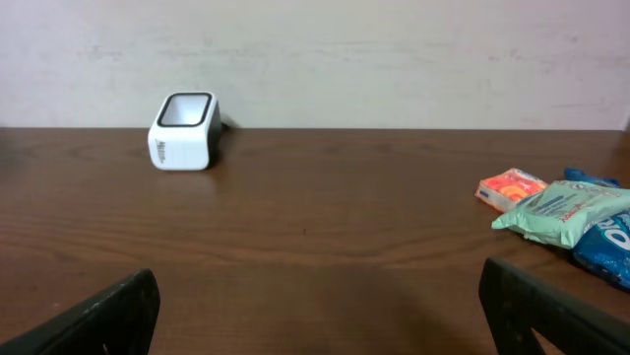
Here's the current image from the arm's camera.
If the gripper moves 10 inches in the direction it points, is it still short of the blue packet located at column 602, row 247, or not? True or false?
False.
The blue packet located at column 602, row 247, left or right of the fingertips, and how much?
11 inches right.
